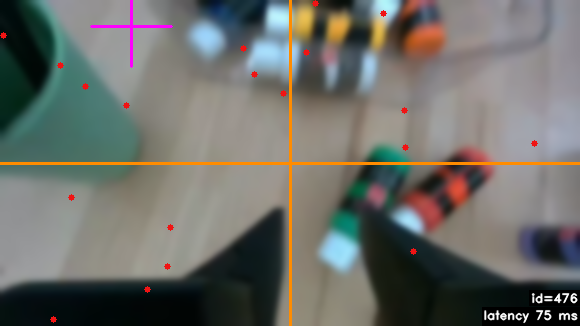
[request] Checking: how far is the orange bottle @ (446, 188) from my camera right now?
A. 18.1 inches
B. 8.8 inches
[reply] B.
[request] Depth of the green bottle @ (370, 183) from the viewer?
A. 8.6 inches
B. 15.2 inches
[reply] A.
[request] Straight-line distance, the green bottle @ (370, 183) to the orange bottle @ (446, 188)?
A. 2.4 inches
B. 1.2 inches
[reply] A.
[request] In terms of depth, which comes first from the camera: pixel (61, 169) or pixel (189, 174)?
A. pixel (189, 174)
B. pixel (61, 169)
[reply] B.
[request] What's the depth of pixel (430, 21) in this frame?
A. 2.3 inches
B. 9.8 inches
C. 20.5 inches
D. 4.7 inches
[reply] B.
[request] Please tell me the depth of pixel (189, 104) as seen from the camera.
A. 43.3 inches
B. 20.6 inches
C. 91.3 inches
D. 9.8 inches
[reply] D.
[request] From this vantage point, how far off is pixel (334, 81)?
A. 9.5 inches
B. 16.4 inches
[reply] A.
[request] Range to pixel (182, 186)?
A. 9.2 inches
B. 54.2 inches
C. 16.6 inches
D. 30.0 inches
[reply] A.
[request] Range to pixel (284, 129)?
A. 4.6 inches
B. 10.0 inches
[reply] B.
